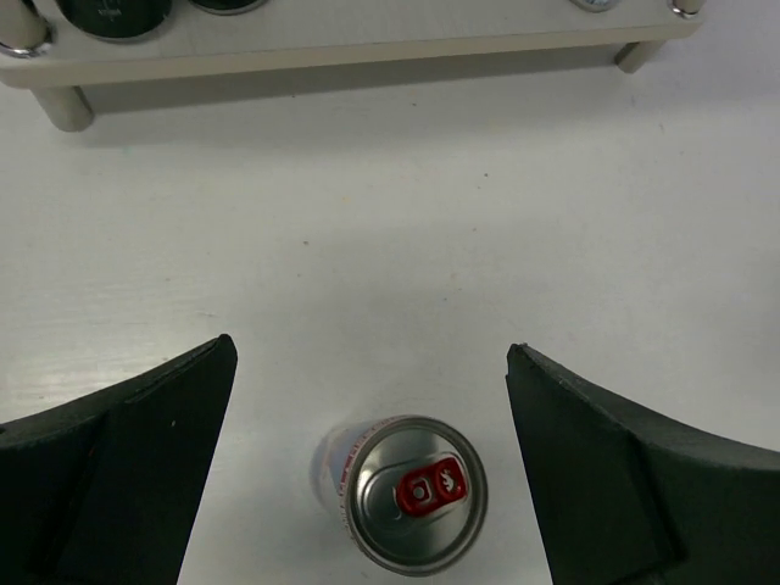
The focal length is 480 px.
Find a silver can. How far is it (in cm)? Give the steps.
Location: (402, 480)
Opposite edges: (349, 533), (465, 438)
Span in pixels = sqrt((465 - 349)^2 + (533 - 438)^2) = 150 px
Actual span ≈ 5.1 cm
Depth = focal length * actual span / span in pixels = 480 * 5.1 / 150 = 16.3 cm
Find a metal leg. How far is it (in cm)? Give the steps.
Location: (66, 106)
Opposite edges: (48, 114), (84, 96)
Span in pixels = sqrt((84 - 48)^2 + (114 - 96)^2) = 40 px
Actual span ≈ 2.3 cm
Depth = focal length * actual span / span in pixels = 480 * 2.3 / 40 = 27.6 cm
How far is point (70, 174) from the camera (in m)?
0.292
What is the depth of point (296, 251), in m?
0.313
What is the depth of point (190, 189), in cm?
30.7
